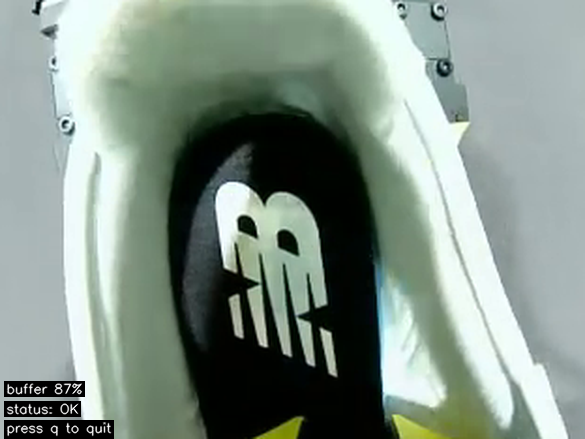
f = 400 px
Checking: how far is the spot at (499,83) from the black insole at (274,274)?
about 13.4cm

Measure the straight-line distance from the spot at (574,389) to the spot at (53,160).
about 26.6cm

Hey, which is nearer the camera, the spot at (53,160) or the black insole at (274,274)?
the black insole at (274,274)

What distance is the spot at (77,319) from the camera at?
about 6.7cm

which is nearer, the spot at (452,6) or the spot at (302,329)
the spot at (302,329)

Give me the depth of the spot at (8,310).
about 15.4cm

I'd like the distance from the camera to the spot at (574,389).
about 13.8cm

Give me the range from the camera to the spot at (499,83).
about 15.6cm

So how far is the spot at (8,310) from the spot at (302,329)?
about 15.1cm

